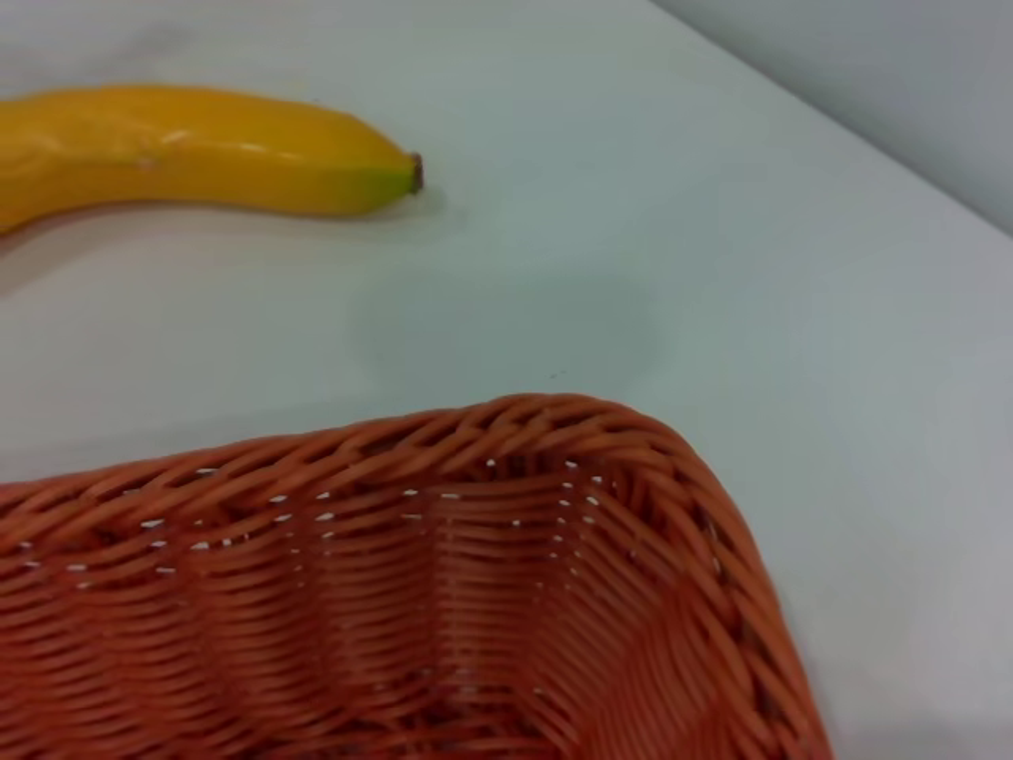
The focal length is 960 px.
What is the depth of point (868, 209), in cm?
32.7
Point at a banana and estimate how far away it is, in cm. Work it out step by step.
Location: (176, 151)
Endpoints: (204, 88), (211, 202)
Apparent span = sqrt((211 - 204)**2 + (202 - 88)**2) = 114 px
Physical span ~ 3.3 cm
Distance from the camera = focal length * physical span / apparent span = 960 * 3.3 / 114 = 27.8 cm
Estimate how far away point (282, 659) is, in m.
0.192
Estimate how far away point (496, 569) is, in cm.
19.2
